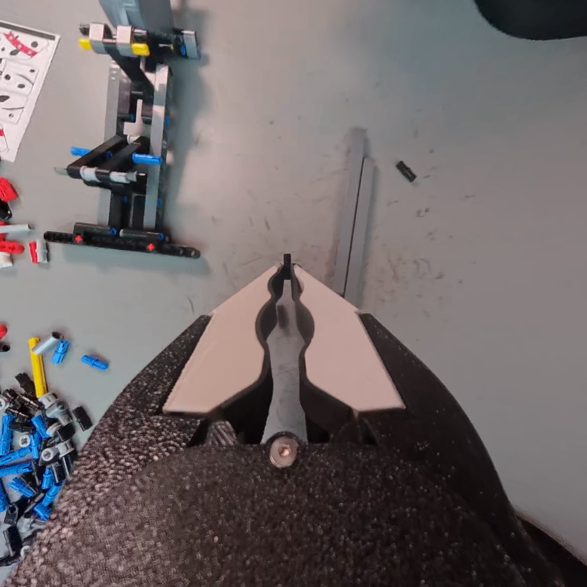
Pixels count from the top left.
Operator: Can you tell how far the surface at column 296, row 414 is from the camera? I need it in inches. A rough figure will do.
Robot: 6 in
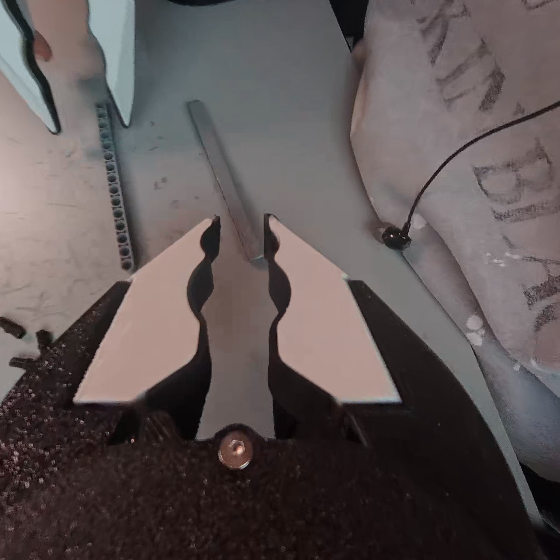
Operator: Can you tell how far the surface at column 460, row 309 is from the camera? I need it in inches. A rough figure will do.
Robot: 7 in
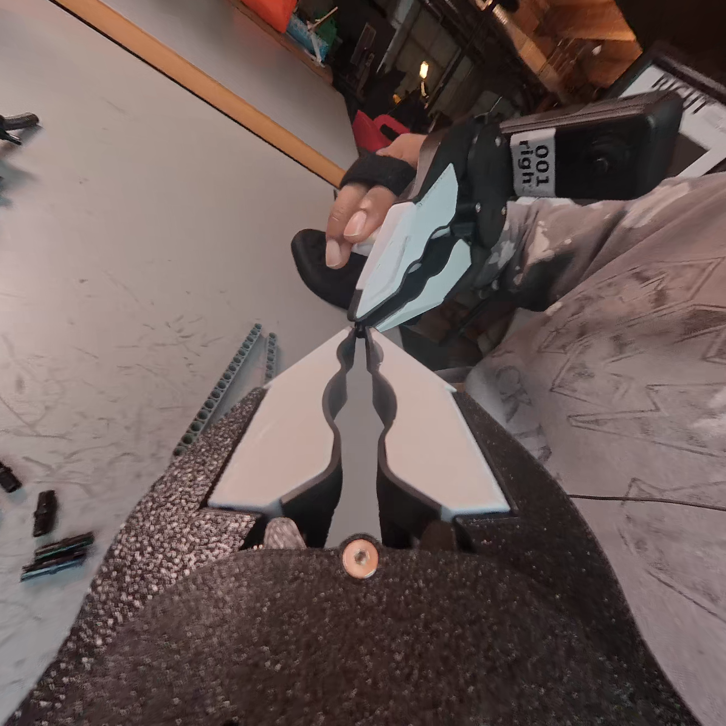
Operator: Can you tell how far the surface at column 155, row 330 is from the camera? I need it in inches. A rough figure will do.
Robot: 8 in
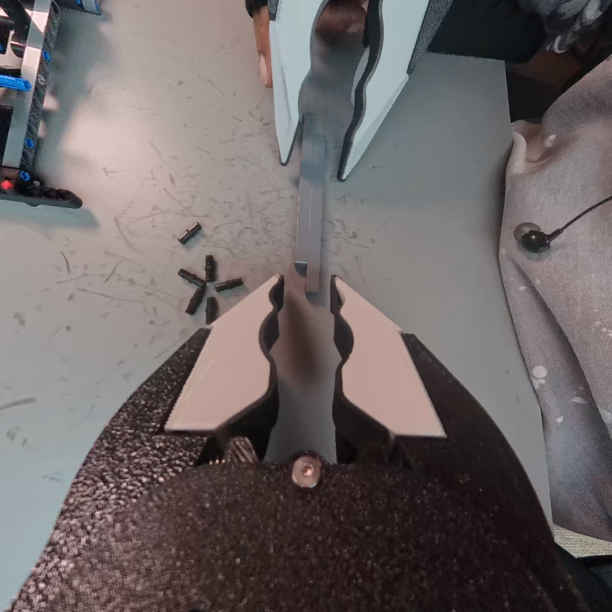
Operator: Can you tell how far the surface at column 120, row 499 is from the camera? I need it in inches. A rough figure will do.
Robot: 2 in
